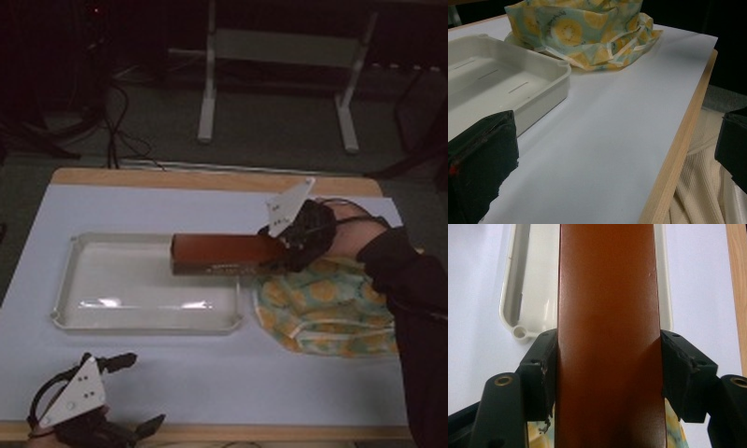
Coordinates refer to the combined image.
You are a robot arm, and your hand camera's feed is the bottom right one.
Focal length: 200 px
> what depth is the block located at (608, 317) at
It's about 9.2 centimetres away.
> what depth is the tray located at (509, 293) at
It's about 22.2 centimetres away.
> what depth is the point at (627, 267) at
It's about 9.7 centimetres away.
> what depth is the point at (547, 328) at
It's about 25.0 centimetres away.
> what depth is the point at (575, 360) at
It's about 8.9 centimetres away.
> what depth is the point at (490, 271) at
It's about 24.7 centimetres away.
